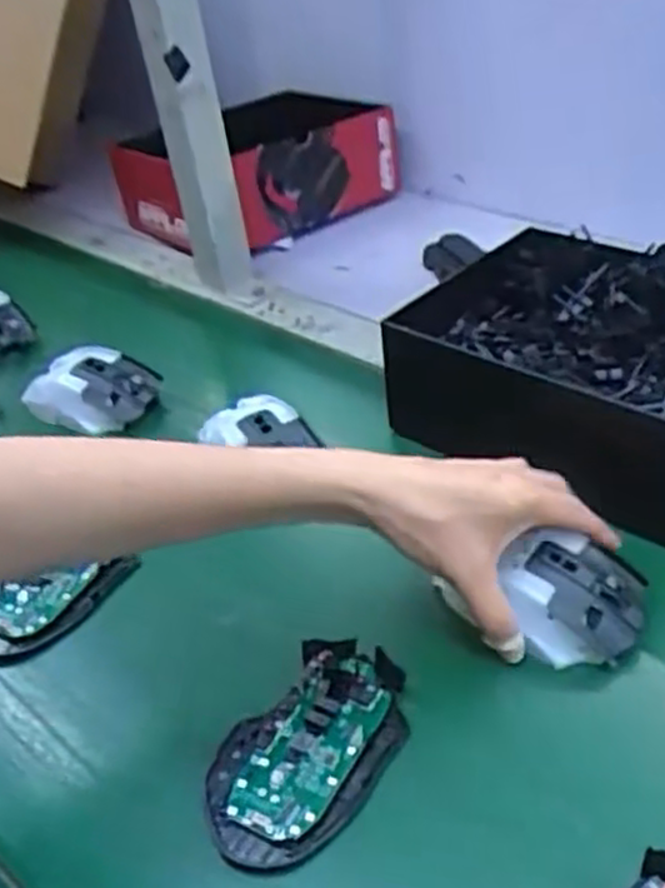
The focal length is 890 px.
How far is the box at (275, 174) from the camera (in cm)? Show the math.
Edges: (125, 215), (395, 134)
Physical size ≈ 31.9 cm
Size in the image = √((395 − 125)² + (215 − 134)²) = 282 px
Distance from the camera = focal length × physical size / size in the image = 890 × 31.9 / 282 = 100.7 cm
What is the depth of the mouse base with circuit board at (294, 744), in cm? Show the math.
Edges: (388, 656), (223, 858)
Physical size ≈ 12.5 cm
Size in the image = √((388 − 223)² + (858 − 656)²) = 261 px
Distance from the camera = focal length × physical size / size in the image = 890 × 12.5 / 261 = 42.6 cm
